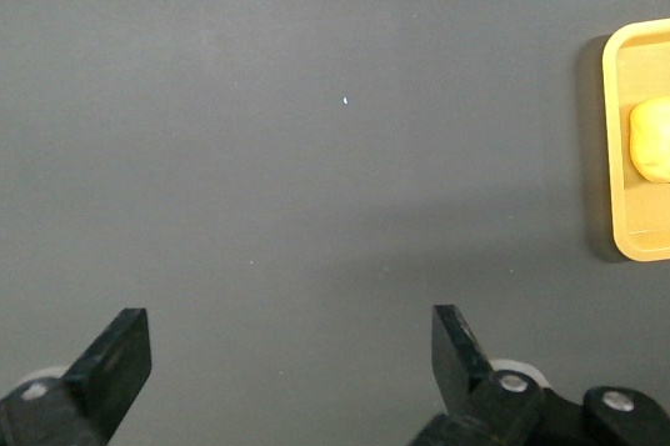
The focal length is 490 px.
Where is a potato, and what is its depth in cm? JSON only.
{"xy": [666, 139], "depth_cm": 50.4}
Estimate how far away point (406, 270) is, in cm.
57.6
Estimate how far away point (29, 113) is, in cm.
56.3
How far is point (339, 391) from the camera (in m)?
0.596
